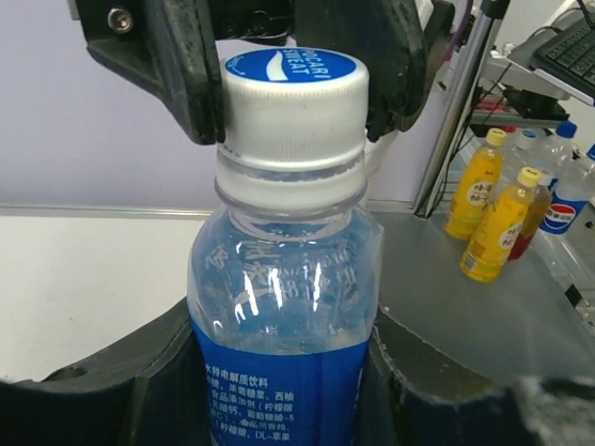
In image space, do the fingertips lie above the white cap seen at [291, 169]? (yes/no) no
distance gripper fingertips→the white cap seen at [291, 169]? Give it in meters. 0.072 m
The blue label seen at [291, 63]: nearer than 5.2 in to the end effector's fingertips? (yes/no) yes
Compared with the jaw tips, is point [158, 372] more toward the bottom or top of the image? bottom
